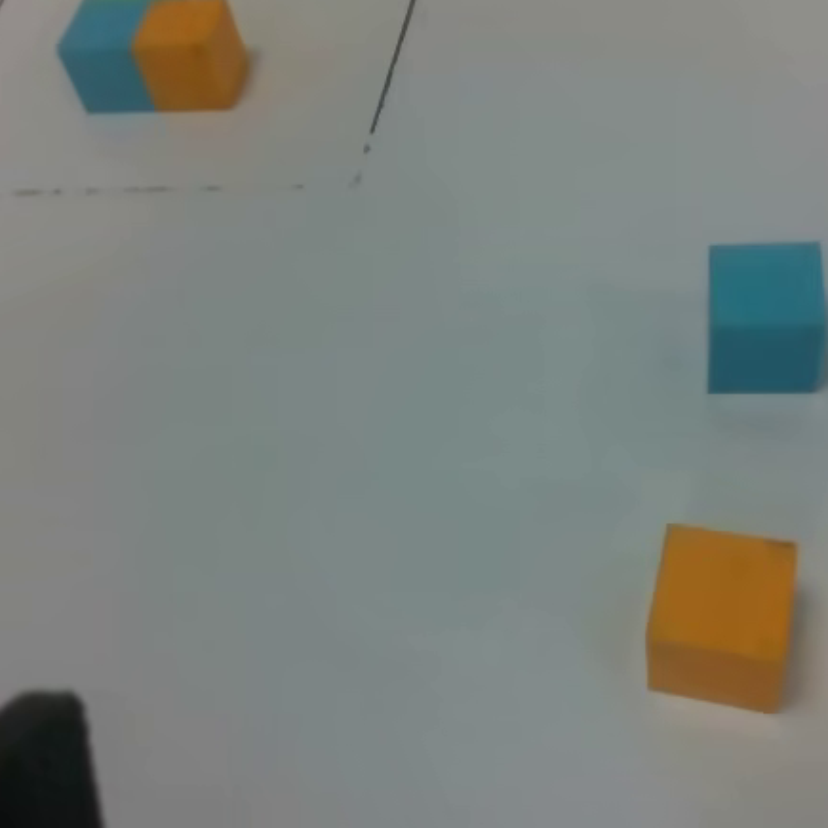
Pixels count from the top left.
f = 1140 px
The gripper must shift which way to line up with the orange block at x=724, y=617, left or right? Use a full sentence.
To line up with the orange block at x=724, y=617, the gripper must shift right.
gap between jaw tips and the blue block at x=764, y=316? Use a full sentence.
The separation between the fingertips and the blue block at x=764, y=316 measures 31.8 cm.
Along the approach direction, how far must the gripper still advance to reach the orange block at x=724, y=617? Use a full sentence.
Looking down the gripper's axis, the fingertips are behind the orange block at x=724, y=617 by 20.0 cm.
